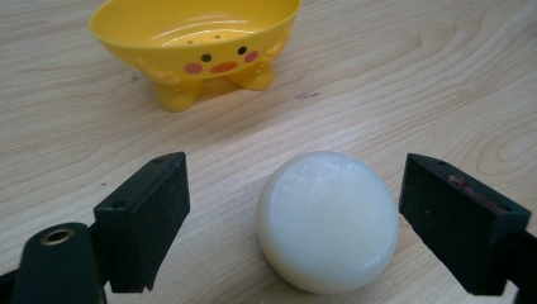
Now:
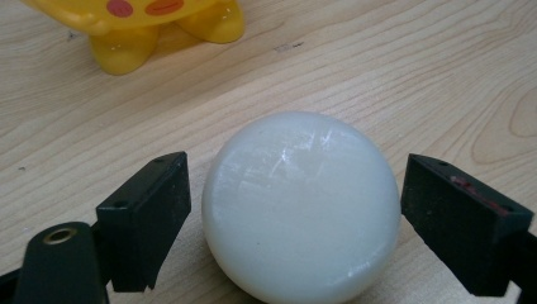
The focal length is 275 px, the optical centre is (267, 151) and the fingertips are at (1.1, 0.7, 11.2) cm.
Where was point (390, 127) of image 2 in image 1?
[388, 163]
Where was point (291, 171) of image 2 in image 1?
[324, 192]
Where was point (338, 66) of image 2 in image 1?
[347, 113]
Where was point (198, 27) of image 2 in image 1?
[238, 77]
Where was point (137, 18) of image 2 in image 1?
[202, 74]
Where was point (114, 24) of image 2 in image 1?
[184, 78]
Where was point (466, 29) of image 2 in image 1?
[444, 88]
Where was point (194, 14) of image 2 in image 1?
[239, 70]
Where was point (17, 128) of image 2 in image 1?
[96, 152]
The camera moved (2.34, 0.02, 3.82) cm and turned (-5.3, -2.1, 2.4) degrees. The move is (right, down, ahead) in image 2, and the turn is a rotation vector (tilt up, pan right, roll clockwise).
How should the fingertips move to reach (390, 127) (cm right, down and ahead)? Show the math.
In image 1: (388, 163)
Lens distortion: small
Without the rotation = (388, 163) rotated by (5.3, 2.1, -2.4) degrees = (400, 132)
Disparity in x = 400 - 390 = 10 px
Pixels from centre = 400 - 267 = 133 px
Depth = (focal length * move right - pixels from centre * move ahead) / disparity = (275 * 2.34 - 133 * 3.82) / 10 = (643.5 - 508.06) / 10 = 135.44 / 10 = 13.5 cm
Right of the camera = (x - centre x) * depth / focal length = (390 - 267) * 13.5 / 275 = 6.0 cm
Down from the camera = (y - centre y) * depth / focal length = (127 - 151) * 13.5 / 275 = -1.2 cm
From the fingertips = (right, down, depth) - fingertips = (6.0, -1.2, 13.5) - (1.1, 0.7, 11.2) = (4.9, -1.9, 2.3) cm
Between the fingers? no
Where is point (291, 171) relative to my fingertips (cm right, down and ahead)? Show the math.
In image 1: (324, 192)
Lens distortion: small
Without the rotation = (324, 192) rotated by (5.3, 2.1, -2.4) degrees = (335, 164)
Disparity in x = 335 - 291 = 44 px
Pixels from centre = 335 - 267 = 68 px
Depth = (focal length * move right - pixels from centre * move ahead) / disparity = (275 * 2.34 - 68 * 3.82) / 44 = (643.5 - 259.76) / 44 = 383.74 / 44 = 8.7 cm
Right of the camera = (x - centre x) * depth / focal length = (291 - 267) * 8.7 / 275 = 0.8 cm
Down from the camera = (y - centre y) * depth / focal length = (171 - 151) * 8.7 / 275 = 0.6 cm
From the fingertips = (right, down, depth) - fingertips = (0.8, 0.6, 8.7) - (1.1, 0.7, 11.2) = (-0.3, -0.1, -2.5) cm
Between the fingers? yes
